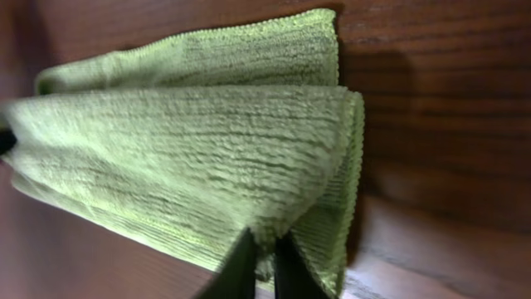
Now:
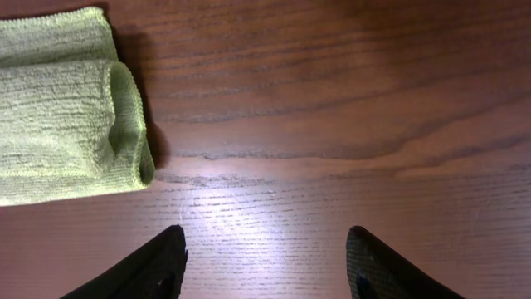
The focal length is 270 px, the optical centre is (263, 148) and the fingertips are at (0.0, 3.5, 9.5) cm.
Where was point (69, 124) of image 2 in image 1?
[258, 181]
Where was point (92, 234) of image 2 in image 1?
out of view
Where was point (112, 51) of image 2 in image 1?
[333, 74]
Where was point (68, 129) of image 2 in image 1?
[253, 189]
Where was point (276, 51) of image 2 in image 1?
out of view
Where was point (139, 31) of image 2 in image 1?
[383, 49]
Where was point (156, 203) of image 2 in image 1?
out of view
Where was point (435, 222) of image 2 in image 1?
out of view
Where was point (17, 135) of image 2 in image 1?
[172, 176]
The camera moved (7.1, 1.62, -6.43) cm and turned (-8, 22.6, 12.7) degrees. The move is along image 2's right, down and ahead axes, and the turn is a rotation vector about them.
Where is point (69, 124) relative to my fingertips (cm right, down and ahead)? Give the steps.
In image 1: (258, 181)
Lens distortion: small
Corrected for the turn = (258, 181) rotated by (8, -22.6, -12.7) degrees = (150, 157)
Shift in x = 150 - 69 = 81 px
Pixels from centre = 150 - 263 = -113 px
Depth = (focal length · move right - pixels from centre · move ahead) / shift = (270 · 7.1 - (-113) · (-6.43)) / 81 = (1917 - 726.59) / 81 = 1190.41 / 81 = 14.7 cm
Right of the camera = (x - centre x) · depth / focal length = (69 - 263) · 14.7 / 270 = -10.6 cm
Down from the camera = (y - centre y) · depth / focal length = (124 - 148) · 14.7 / 270 = -1.3 cm
From the fingertips = (right, down, depth) - fingertips = (-10.6, -1.3, 14.7) - (0.0, 3.5, 9.5) = (-10.6, -4.8, 5.2) cm
Between the fingers? no
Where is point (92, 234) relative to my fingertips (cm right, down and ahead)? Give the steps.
In image 1: out of view, so can't triangulate
Estimated depth ≈ 21.9 cm
Right of the camera ≈ -14.0 cm
Down from the camera ≈ 7.1 cm
From the fingertips = (right, down, depth) - fingertips = (-14.0, 7.1, 21.9) - (0.0, 3.5, 9.5) = (-14.0, 3.6, 12.4) cm
Between the fingers? no
